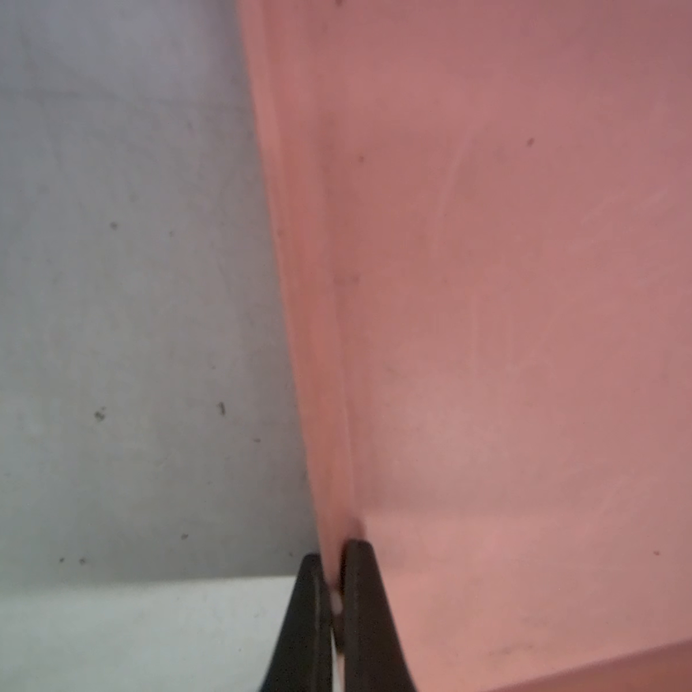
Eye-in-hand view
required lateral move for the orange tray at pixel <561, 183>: right
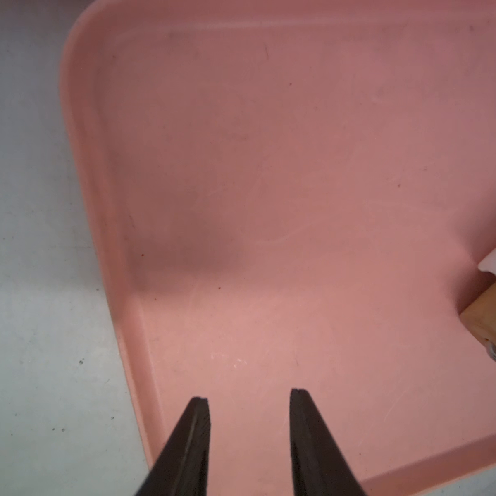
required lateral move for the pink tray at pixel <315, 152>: right
